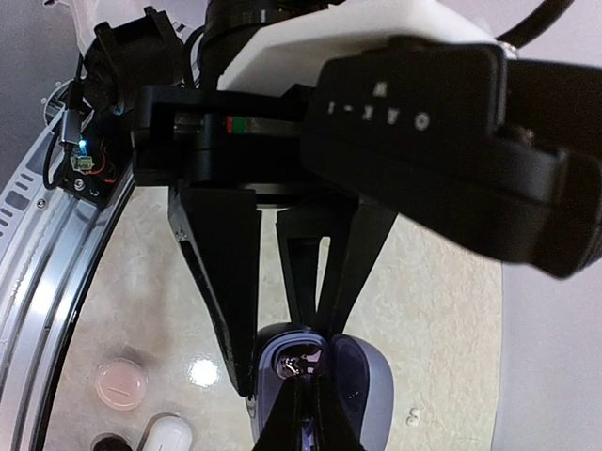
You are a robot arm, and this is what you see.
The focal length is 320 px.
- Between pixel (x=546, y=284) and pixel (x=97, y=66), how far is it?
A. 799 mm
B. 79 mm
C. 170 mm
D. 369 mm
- A
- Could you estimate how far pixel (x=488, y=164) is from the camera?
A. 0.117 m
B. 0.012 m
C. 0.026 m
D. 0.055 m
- C
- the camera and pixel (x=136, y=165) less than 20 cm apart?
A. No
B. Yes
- B
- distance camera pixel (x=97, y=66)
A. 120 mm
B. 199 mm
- B
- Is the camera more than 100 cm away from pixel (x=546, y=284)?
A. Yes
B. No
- B
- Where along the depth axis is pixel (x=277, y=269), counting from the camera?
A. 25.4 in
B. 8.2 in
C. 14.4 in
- C
